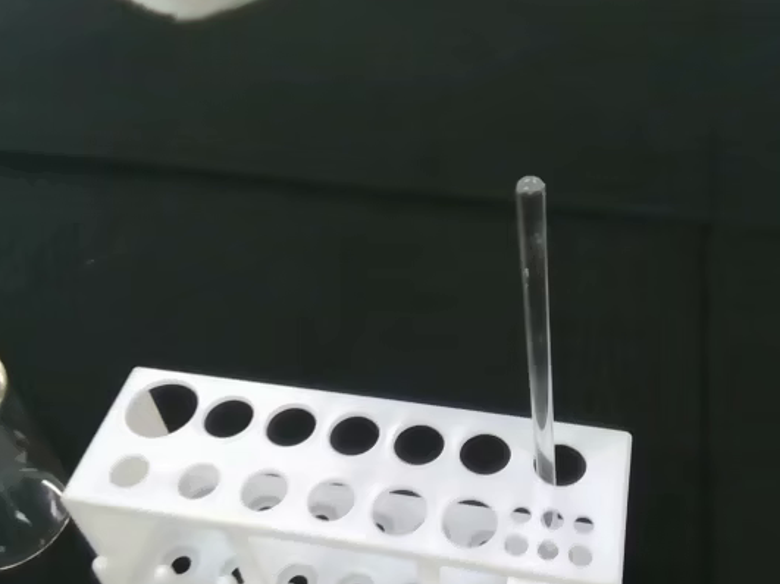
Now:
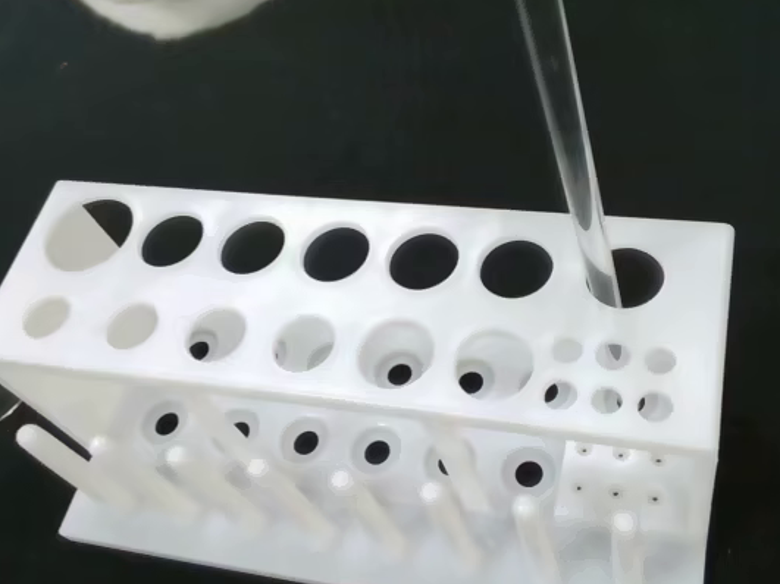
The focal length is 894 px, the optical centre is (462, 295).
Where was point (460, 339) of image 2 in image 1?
[445, 502]
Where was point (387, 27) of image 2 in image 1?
[367, 255]
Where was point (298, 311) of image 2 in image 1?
[328, 476]
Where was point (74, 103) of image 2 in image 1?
[101, 294]
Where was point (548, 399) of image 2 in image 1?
[507, 548]
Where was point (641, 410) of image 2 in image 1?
[570, 558]
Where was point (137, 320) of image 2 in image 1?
[201, 477]
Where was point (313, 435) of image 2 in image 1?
[304, 579]
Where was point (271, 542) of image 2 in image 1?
out of view
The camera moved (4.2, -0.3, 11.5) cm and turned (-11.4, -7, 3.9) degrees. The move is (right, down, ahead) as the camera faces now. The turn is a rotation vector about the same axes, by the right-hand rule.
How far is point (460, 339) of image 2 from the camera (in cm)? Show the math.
Same point in image 1: (445, 502)
Lens distortion: small
With the camera's turn undone = (445, 502) rotated by (11.4, 7, -3.9) degrees = (562, 318)
Shift in x = 562 − 460 = 102 px
Pixels from centre = 562 − 462 = 100 px
Depth = (focal length × move right − pixels from centre × move ahead) / shift = (894 × 4.2 − 100 × 11.5) / 102 = (3754.8 − 1150) / 102 = 2604.8 / 102 = 25.5 cm
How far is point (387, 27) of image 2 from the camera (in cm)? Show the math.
Same point in image 1: (367, 255)
Lens distortion: small
With the camera's turn undone = (367, 255) rotated by (11.4, 7, -3.9) degrees = (467, 76)
Shift in x = 467 − 387 = 80 px
Pixels from centre = 467 − 462 = 5 px
Depth = (focal length × move right − pixels from centre × move ahead) / shift = (894 × 4.2 − 5 × 11.5) / 80 = (3754.8 − 57.5) / 80 = 3697.3 / 80 = 46.2 cm
